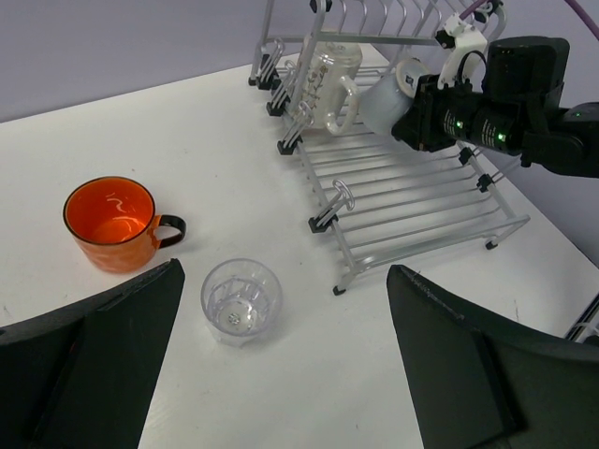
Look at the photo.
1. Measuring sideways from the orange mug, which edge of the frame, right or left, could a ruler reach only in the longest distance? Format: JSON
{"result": "right"}
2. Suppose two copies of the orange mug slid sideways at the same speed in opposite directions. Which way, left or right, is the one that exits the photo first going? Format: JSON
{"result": "left"}
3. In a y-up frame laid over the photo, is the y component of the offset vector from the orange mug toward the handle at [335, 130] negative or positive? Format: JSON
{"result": "positive"}
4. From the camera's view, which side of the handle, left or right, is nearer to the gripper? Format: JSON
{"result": "left"}
